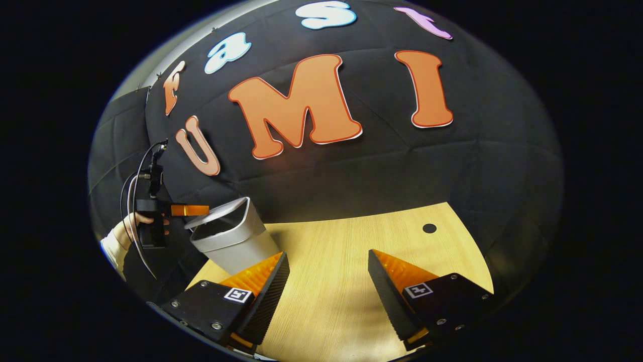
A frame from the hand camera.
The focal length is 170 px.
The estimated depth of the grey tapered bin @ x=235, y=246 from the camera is 35 centimetres.
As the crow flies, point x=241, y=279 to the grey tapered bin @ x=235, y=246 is 33 centimetres.
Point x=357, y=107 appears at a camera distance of 39 centimetres.
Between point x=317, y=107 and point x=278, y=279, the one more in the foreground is point x=278, y=279.
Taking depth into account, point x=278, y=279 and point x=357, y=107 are 46 centimetres apart.
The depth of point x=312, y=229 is 65 centimetres.
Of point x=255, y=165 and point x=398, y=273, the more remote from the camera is point x=255, y=165.
